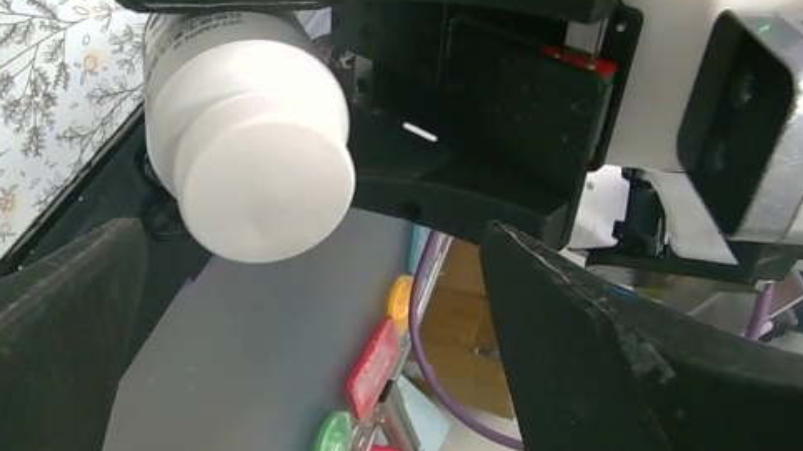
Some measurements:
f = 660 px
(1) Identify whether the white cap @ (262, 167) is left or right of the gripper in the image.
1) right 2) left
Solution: 2)
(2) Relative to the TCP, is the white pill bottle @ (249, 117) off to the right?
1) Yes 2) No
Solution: 2)
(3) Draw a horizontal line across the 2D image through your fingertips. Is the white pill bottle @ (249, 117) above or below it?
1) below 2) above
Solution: 2)
